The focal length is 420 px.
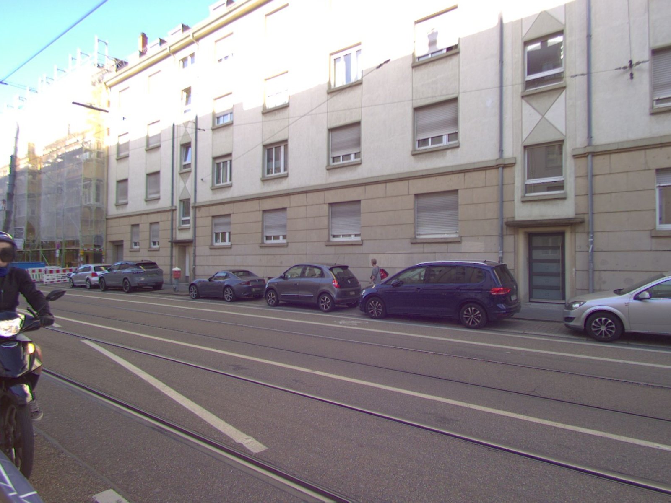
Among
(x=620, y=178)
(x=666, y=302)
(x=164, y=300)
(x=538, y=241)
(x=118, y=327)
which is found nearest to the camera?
(x=666, y=302)

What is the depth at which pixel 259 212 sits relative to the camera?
20.8 meters

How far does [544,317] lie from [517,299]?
5.43 feet

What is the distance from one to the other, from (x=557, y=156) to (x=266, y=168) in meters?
12.8

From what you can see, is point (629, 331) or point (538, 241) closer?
point (629, 331)

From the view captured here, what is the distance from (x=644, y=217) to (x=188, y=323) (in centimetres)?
1241

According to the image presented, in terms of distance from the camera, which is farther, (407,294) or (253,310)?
(253,310)

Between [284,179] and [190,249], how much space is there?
8243 millimetres

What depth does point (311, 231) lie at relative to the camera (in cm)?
1876

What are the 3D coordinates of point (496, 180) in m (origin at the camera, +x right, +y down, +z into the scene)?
(5.31, -2.26, 13.96)

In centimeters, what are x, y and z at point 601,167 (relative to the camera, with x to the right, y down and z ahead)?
(765, -235, 1221)

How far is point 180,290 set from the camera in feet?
72.4

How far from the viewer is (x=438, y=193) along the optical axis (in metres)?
15.4

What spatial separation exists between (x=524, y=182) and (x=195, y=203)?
57.8ft

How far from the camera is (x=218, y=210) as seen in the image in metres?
22.8

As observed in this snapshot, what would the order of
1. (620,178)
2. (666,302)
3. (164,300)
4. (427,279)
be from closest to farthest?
1. (666,302)
2. (427,279)
3. (620,178)
4. (164,300)

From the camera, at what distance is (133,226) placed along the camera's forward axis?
28673 millimetres

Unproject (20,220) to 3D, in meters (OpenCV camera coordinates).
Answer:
(-28.39, -2.73, 37.03)

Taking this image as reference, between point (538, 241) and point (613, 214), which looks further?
point (538, 241)

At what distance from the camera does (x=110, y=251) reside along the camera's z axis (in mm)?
30749

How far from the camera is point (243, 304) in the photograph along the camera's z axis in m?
15.9

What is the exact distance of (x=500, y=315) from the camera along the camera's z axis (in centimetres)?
1003

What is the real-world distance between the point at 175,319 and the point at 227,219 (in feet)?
40.4
